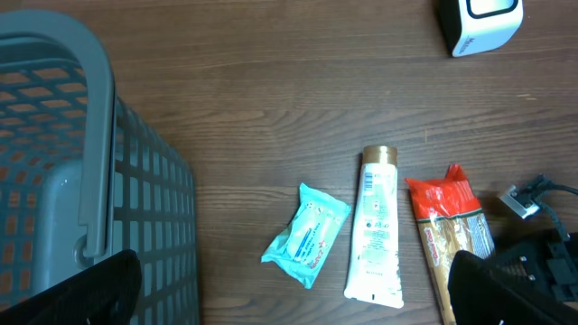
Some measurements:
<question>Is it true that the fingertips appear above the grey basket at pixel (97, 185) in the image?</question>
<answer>No.</answer>
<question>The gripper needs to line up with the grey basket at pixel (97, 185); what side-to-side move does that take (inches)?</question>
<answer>It's 4.4 in left.</answer>
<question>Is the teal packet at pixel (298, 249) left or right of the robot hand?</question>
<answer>Looks like right.</answer>
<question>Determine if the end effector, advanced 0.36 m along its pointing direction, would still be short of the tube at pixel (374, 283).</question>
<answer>no</answer>
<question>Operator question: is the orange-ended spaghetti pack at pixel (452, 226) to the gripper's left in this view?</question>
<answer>no</answer>
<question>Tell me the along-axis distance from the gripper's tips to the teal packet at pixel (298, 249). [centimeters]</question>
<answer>Looks like 23.6 cm.</answer>
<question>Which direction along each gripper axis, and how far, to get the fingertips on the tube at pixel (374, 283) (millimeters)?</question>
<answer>The TCP reaches the tube at pixel (374, 283) after a tool-frame translation of 111 mm right, 238 mm down and 205 mm forward.</answer>
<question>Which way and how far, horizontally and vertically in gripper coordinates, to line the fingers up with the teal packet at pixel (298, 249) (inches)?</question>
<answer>To center the teal packet at pixel (298, 249) on the tool axis, the gripper moves 0.4 in right and 8.2 in down.</answer>
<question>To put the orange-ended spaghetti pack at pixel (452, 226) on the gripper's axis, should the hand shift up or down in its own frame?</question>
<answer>For pointing at the orange-ended spaghetti pack at pixel (452, 226), the required vertical shift in the gripper frame is down.</answer>
